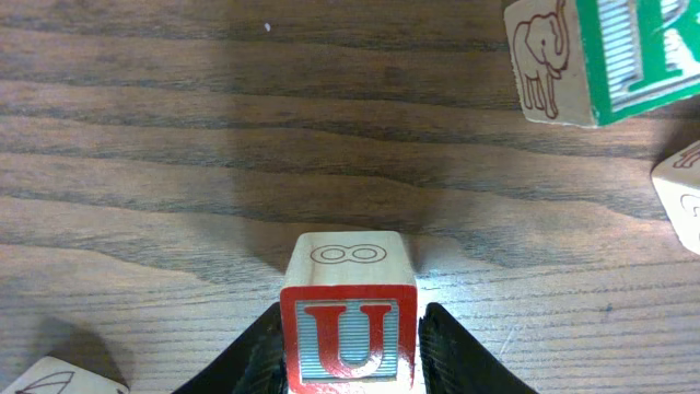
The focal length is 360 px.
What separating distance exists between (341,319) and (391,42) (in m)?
0.07

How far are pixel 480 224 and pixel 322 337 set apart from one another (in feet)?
0.18

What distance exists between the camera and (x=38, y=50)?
0.09m

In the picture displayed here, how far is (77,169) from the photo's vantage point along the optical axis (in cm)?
10.0

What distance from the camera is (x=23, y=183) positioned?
101 millimetres

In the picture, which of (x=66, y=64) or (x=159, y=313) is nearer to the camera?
(x=66, y=64)

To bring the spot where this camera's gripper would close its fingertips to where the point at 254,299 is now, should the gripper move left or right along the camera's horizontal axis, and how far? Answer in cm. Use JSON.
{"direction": "left", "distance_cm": 3.0}

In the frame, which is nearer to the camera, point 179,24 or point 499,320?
point 179,24

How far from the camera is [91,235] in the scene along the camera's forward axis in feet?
0.35

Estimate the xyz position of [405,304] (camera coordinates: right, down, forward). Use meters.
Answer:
(0.011, 0.023, 0.077)

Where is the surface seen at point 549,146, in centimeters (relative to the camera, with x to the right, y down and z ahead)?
(5.5, -1.4, 9.8)

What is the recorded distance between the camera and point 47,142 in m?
0.10

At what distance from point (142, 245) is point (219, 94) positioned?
52 mm

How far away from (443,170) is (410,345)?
0.05 meters

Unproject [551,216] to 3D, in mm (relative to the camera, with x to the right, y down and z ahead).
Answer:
(58, 5, 104)

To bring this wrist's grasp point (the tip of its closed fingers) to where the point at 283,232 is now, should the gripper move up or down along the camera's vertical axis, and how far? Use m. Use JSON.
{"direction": "up", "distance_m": 0.023}

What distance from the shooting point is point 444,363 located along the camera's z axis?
0.07 metres

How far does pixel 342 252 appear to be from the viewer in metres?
0.09

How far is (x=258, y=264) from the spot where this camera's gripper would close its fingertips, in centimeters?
3.3

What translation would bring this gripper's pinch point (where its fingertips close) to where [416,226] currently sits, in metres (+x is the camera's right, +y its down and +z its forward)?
(0.020, -0.025, 0.009)

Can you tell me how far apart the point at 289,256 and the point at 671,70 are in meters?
0.10

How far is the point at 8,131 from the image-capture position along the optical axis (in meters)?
0.10

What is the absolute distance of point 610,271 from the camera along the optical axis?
0.358ft

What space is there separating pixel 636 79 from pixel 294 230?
8.6 cm
